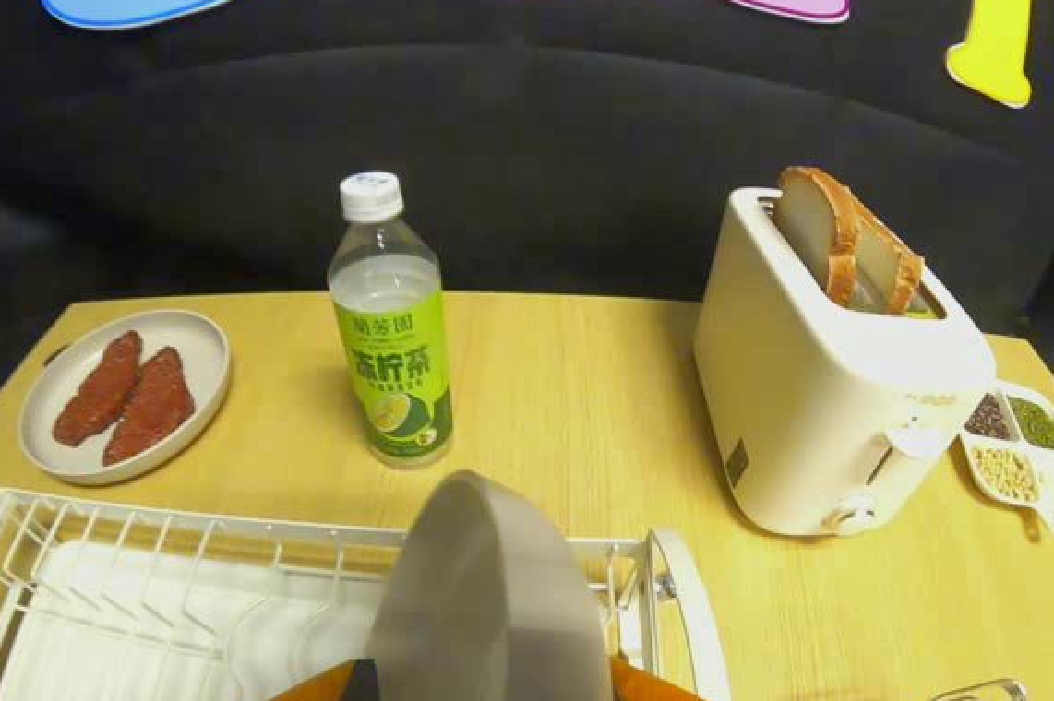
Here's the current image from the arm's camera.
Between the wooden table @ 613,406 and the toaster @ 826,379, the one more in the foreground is the toaster.
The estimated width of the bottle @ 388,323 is 5.7 cm.
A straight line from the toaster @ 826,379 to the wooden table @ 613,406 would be 18.1 cm long.
